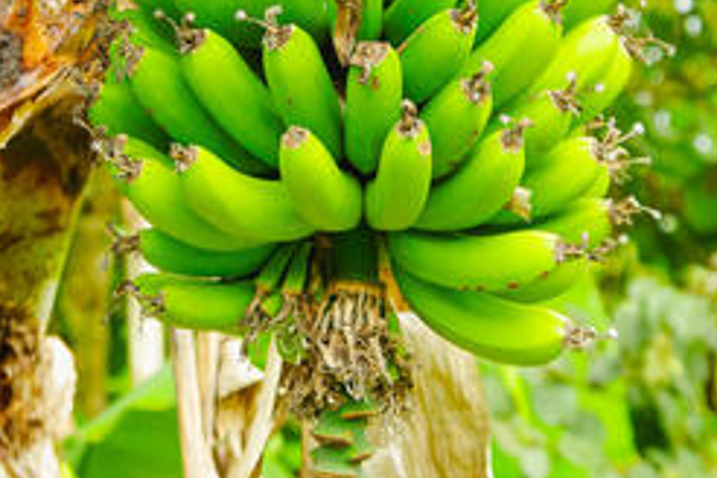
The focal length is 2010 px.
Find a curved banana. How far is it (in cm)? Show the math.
Location: (491, 322)
Opposite edges: (403, 295), (569, 345)
Span in the image = sqrt((569 - 403)^2 + (345 - 295)^2) = 173 px
Real span ≈ 11.7 cm
Distance = focal length * real span / span in the image = 2010 * 11.7 / 173 = 135.9 cm
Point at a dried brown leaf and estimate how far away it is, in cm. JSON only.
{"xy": [450, 459], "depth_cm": 176.4}
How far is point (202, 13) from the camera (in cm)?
135.7
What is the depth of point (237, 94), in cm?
133.3
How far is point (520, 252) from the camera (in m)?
1.313
